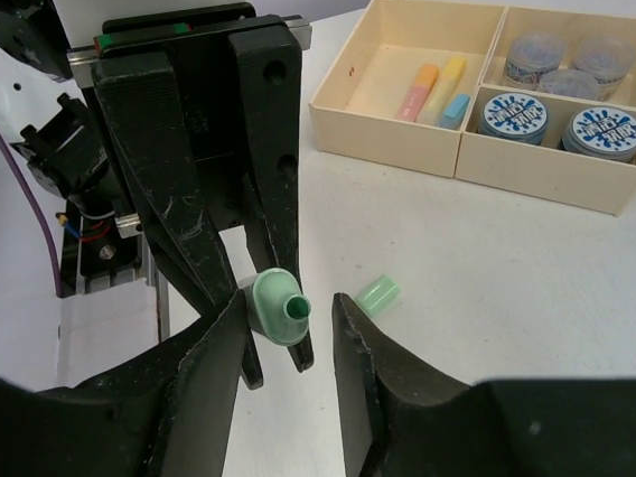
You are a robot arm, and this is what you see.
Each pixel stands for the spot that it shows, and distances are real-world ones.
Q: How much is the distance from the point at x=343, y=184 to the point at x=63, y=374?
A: Approx. 35.9 cm.
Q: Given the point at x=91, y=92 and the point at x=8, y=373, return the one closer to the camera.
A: The point at x=91, y=92.
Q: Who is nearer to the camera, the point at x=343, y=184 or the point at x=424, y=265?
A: The point at x=424, y=265.
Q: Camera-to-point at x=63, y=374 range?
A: Approx. 43.0 cm.
